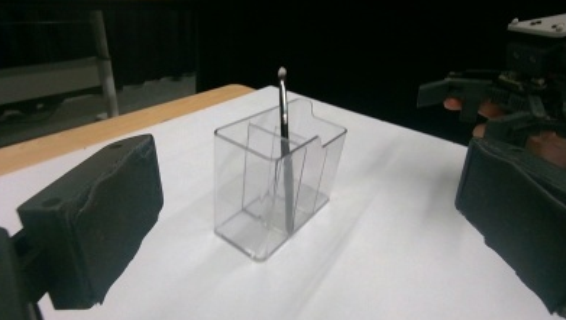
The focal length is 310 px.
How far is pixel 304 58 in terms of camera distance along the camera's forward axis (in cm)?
105.5

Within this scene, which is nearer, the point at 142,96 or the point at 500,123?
the point at 500,123

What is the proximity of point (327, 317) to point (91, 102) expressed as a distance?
7.016 ft

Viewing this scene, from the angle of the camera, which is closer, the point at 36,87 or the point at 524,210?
the point at 524,210

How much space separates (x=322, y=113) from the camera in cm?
58.7

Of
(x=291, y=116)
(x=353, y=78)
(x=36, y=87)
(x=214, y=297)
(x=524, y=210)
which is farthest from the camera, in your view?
(x=36, y=87)

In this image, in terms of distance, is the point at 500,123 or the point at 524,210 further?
the point at 500,123

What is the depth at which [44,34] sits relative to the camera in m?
1.471

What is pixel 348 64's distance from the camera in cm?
94.3

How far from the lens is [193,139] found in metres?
0.437

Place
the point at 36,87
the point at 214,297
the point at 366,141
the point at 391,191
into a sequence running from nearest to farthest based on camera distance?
the point at 214,297, the point at 391,191, the point at 366,141, the point at 36,87

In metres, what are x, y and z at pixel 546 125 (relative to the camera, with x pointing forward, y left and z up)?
(0.273, -0.233, 0.031)

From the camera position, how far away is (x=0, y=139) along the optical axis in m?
1.449

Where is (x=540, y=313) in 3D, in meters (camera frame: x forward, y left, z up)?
(0.250, -0.208, -0.124)

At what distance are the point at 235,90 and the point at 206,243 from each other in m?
0.468

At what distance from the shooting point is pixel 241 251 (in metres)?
0.271

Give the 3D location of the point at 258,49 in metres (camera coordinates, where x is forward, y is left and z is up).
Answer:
(1.194, 0.093, 0.420)

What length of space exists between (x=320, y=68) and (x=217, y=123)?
0.620 m

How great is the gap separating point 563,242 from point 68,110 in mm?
2167

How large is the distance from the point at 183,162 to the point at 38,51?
1.602 m

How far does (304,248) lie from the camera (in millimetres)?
284

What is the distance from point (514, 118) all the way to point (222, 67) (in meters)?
1.247

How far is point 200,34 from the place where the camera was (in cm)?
139.6
